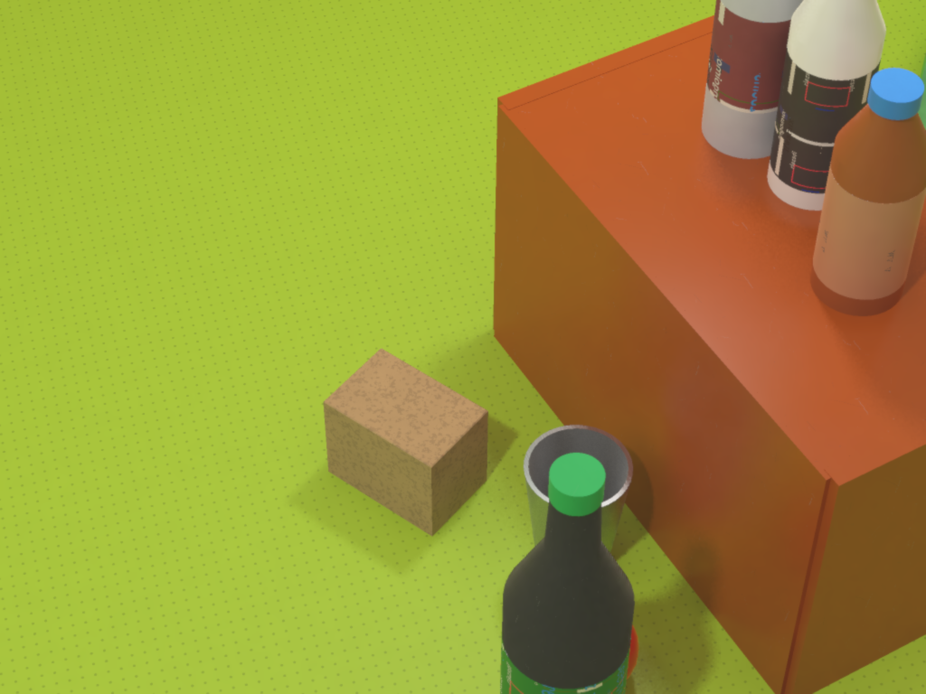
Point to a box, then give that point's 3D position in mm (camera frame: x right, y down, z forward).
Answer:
[406,441], at (-38, 64, 1406)

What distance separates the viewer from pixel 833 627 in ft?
4.304

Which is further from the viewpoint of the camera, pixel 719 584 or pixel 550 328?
pixel 550 328

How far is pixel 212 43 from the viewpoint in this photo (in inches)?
71.18

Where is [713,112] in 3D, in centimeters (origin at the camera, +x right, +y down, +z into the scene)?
(16.4, -15.4, 135.9)

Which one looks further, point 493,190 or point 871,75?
point 493,190

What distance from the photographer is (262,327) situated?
1583mm

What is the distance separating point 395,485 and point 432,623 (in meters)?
0.101

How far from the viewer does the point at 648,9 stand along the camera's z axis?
1.841m

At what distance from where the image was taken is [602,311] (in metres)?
1.379

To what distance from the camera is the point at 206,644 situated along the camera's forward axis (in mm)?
1390

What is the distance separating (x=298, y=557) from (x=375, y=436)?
104mm

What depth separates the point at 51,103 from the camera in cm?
175.5

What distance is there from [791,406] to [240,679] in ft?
1.364

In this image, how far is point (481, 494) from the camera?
1476 mm

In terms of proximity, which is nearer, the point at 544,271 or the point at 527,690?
the point at 527,690

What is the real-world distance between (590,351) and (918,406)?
0.271m

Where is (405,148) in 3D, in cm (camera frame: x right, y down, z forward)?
(-4.8, -16.5, 171.8)
